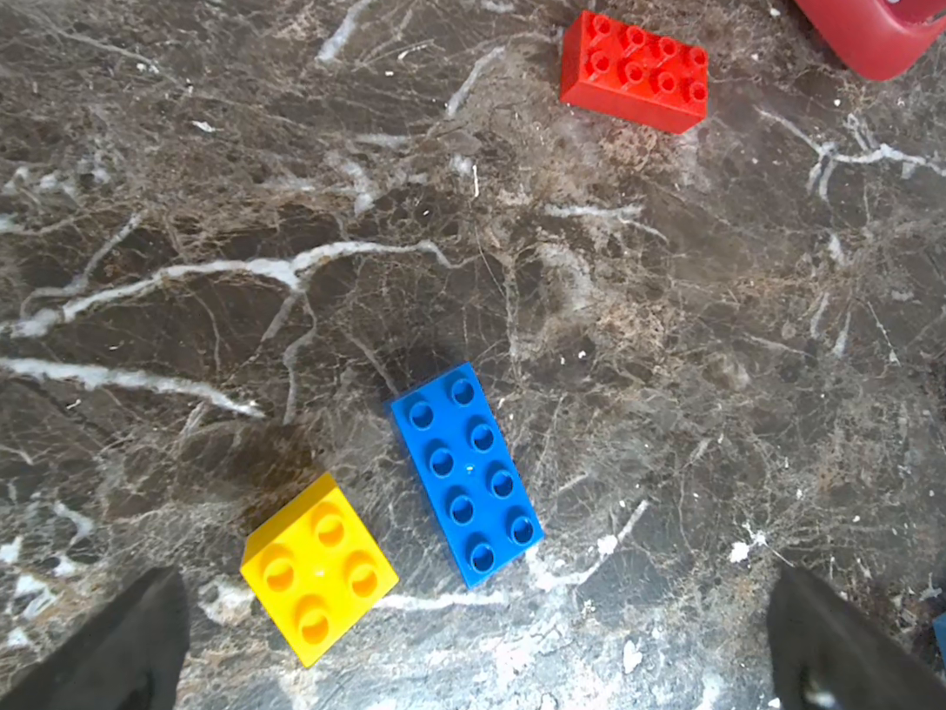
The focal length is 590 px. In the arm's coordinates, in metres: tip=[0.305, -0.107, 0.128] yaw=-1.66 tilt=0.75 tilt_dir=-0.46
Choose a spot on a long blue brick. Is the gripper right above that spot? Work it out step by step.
Long blue brick: at (467, 472)
Going straight down, the gripper lands at: (370, 500)
Gap right in the image ≈ 0.029 m
Gap up in the image ≈ 0.010 m
Image right, in the arm's axes = (cos(yaw), sin(yaw)) = (cos(-1.66), sin(-1.66)) = (-0.089, -0.996)
Image up, in the arm's axes = (-sin(yaw), cos(yaw)) = (0.996, -0.089)
Move = gap right × image right + gap up × image up = 0.029 × (-0.089, -0.996) + 0.010 × (0.996, -0.089) = (0.007, -0.030) m
Target = tip + move = (0.305, -0.107) + (0.007, -0.030) = (0.312, -0.137) m
Length of the move = √(0.007² + (-0.030)²) = 0.031 m
Lined up (within 0.02 m)? 0.031 ≥ 0.02, so no
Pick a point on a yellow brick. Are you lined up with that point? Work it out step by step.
Yellow brick: at (319, 567)
Going straight down, the gripper lands at: (370, 500)
Gap right in the image ≈ -0.020 m
Gap up in the image ≈ -0.011 m
Image right, in the arm's axes = (cos(yaw), sin(yaw)) = (cos(-1.66), sin(-1.66)) = (-0.089, -0.996)
Image up, in the arm's axes = (-sin(yaw), cos(yaw)) = (0.996, -0.089)
Move = gap right × image right + gap up × image up = -0.020 × (-0.089, -0.996) + (-0.011) × (0.996, -0.089) = (-0.009, 0.021) m
Target = tip + move = (0.305, -0.107) + (-0.009, 0.021) = (0.296, -0.086) m
Length of the move = √((-0.009)² + 0.021²) = 0.023 m
Lined up (within 0.02 m)? 0.023 ≥ 0.02, so no
